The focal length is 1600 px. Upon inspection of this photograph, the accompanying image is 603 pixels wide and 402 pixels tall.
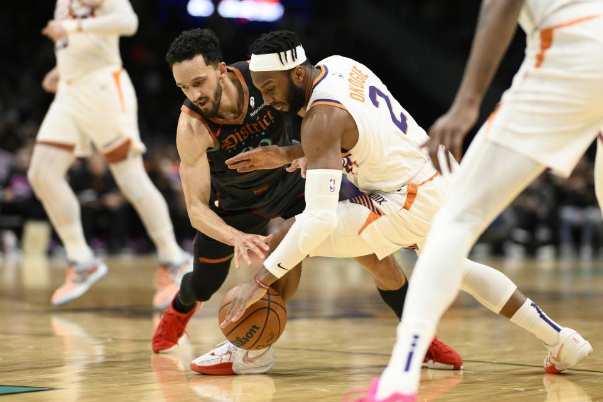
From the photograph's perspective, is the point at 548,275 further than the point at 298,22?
No

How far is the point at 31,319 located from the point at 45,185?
213 centimetres

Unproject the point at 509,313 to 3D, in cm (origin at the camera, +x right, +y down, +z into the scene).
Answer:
(95, 52, 730)

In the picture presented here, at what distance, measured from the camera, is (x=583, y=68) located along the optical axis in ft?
15.6

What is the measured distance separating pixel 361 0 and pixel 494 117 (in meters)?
42.6

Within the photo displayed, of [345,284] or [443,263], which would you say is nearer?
[443,263]

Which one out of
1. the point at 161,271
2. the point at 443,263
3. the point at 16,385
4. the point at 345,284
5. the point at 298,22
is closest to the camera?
the point at 443,263

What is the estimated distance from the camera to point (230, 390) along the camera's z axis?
20.9ft

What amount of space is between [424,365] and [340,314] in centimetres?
418

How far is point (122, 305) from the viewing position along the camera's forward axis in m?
13.1

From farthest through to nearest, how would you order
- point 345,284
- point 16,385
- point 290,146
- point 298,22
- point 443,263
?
1. point 298,22
2. point 345,284
3. point 290,146
4. point 16,385
5. point 443,263

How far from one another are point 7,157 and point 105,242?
8.21 ft

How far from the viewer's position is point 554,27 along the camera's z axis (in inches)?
190

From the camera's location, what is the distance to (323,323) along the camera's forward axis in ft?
35.3

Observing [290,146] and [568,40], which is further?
[290,146]

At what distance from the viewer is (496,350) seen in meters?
8.41

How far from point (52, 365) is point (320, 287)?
9307 mm

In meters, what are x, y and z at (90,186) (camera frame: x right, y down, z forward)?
(-3.59, -0.24, 27.22)

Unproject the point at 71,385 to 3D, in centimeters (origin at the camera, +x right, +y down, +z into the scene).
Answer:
(-92, 74, 640)

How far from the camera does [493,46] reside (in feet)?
15.6

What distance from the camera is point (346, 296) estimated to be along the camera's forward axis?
48.3 ft

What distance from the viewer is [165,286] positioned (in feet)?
41.2

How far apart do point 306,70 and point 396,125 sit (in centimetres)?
65
